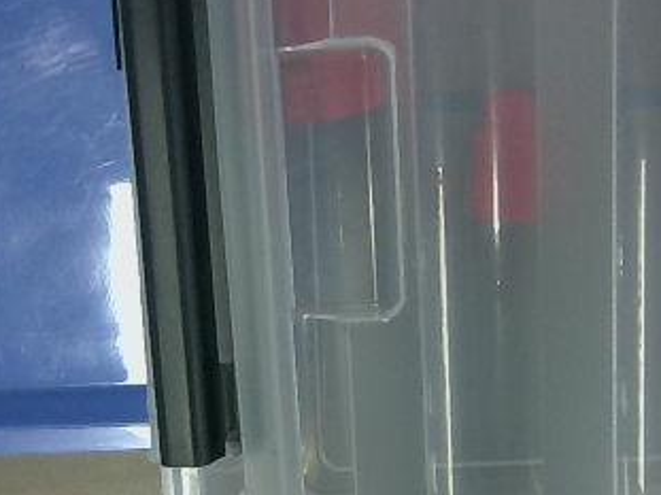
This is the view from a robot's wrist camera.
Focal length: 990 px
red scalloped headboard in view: False
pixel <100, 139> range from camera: 0.470 m
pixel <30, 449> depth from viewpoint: 0.463 m
